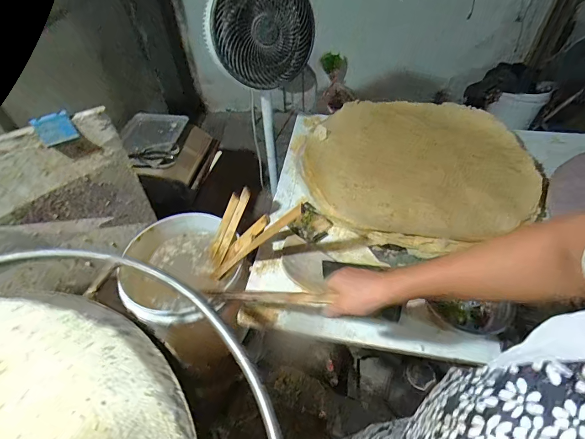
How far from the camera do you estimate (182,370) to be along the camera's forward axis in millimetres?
960

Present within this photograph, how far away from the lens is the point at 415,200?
34.05 inches

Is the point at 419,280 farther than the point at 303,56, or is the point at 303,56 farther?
the point at 303,56

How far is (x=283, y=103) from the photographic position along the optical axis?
7.709 feet

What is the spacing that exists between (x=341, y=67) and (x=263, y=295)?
6.037 feet

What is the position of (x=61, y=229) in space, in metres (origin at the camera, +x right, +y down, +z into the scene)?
(-0.554, 0.025, 0.825)

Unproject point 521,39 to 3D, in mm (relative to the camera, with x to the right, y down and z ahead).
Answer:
(1395, -1100, 2098)

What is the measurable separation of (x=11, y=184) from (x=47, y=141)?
0.381 ft

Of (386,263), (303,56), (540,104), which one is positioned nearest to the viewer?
(386,263)

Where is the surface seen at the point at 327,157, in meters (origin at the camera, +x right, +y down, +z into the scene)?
(0.101, -0.183, 1.010)

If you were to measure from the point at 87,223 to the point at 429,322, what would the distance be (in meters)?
0.83

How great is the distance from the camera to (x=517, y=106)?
1943 millimetres

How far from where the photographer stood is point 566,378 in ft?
0.57

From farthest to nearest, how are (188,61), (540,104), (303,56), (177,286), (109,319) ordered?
(188,61) > (540,104) > (303,56) > (177,286) > (109,319)

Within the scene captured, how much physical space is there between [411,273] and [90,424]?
0.43 meters

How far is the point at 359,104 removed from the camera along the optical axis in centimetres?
113.8

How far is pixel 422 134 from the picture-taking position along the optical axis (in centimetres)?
104.3

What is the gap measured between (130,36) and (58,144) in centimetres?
113.5

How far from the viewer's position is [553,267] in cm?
35.0

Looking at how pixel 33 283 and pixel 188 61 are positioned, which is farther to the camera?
pixel 188 61

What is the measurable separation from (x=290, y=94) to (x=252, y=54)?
1.42 metres

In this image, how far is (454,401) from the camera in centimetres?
21.9

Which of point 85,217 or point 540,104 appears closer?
point 85,217
